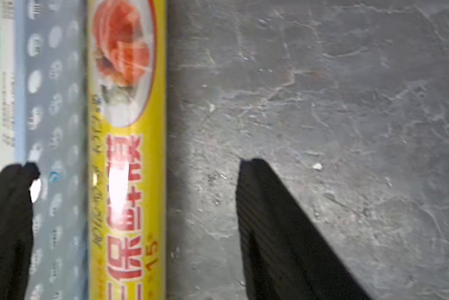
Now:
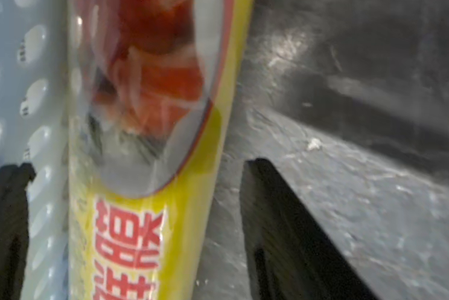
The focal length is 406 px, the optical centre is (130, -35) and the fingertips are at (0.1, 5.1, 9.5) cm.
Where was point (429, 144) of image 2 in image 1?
[254, 85]
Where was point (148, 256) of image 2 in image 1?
[135, 170]
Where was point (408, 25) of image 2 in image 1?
[231, 30]
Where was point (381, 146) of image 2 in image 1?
[237, 94]
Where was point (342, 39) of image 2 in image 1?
[210, 44]
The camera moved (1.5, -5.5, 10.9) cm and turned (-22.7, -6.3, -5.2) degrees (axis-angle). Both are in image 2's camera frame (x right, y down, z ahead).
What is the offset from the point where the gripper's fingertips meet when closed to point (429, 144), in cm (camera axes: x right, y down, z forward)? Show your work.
In image 1: (254, 85)
Lens distortion: small
Without the rotation = (254, 85) rotated by (22.7, 6.3, 5.2) degrees = (295, -65)
Disparity in y = -65 - 144 = -209 px
Pixels from centre = -65 - (-35) = -30 px
Depth = (focal length * move down - pixels from centre * move ahead) / disparity = (406 * (-5.5) - (-30) * 10.9) / (-209) = (-2233 - (-327)) / (-209) = -1906 / (-209) = 9.1 cm
Right of the camera ~ 6.7 cm
Down from the camera ~ 3.7 cm
From the fingertips = (right, down, depth) - fingertips = (6.7, 3.7, 9.1) - (0.1, 5.1, 9.5) = (6.6, -1.4, -0.4) cm
Would closing now pinch that exact spot? no
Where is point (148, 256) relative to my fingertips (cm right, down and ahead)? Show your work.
In image 1: (135, 170)
Lens distortion: small
Without the rotation = (135, 170) rotated by (22.7, 6.3, 5.2) degrees = (168, -4)
Disparity in y = -4 - 256 = -260 px
Pixels from centre = -4 - (-35) = 31 px
Depth = (focal length * move down - pixels from centre * move ahead) / disparity = (406 * (-5.5) - 31 * 10.9) / (-260) = (-2233 - 337.9) / (-260) = -2570.9 / (-260) = 9.9 cm
Right of the camera ~ 0.4 cm
Down from the camera ~ 6.6 cm
From the fingertips = (right, down, depth) - fingertips = (0.4, 6.6, 9.9) - (0.1, 5.1, 9.5) = (0.3, 1.5, 0.4) cm
Would closing now pinch that exact spot? maybe
